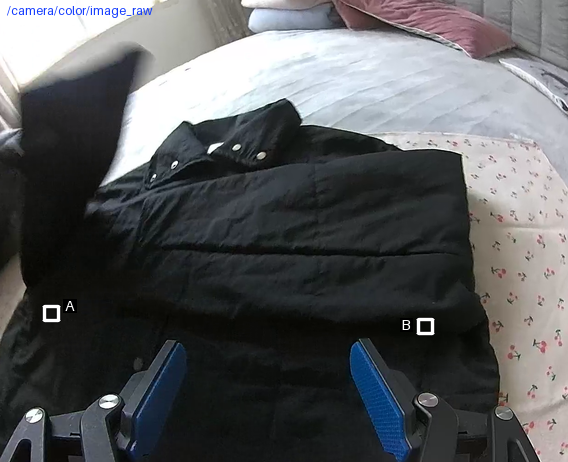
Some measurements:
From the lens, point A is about 10.0 inches away.
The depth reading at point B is 6.7 inches.
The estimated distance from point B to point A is 15.6 inches.
